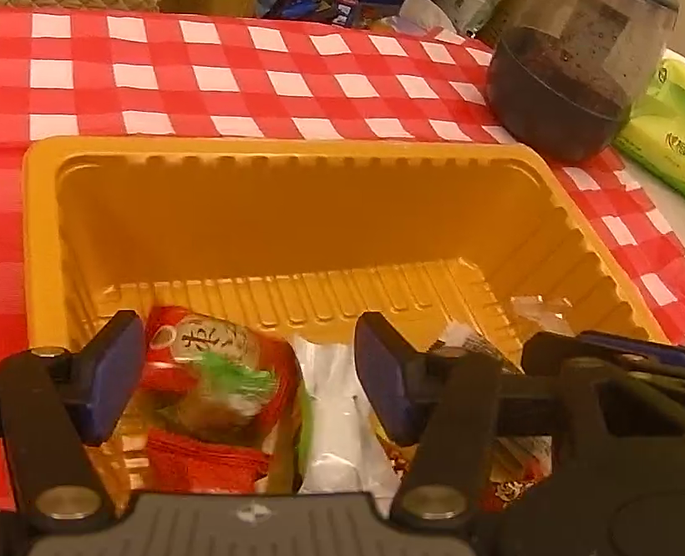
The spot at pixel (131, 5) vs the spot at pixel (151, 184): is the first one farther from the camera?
yes
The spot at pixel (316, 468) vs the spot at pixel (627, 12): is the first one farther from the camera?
no
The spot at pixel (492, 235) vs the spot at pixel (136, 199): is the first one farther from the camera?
yes
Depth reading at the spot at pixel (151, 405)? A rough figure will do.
23 centimeters
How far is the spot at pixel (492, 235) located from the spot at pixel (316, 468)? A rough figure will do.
19 centimeters
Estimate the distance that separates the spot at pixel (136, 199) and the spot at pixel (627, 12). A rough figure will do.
36 centimeters
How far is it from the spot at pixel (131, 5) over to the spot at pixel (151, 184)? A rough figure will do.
84 centimeters
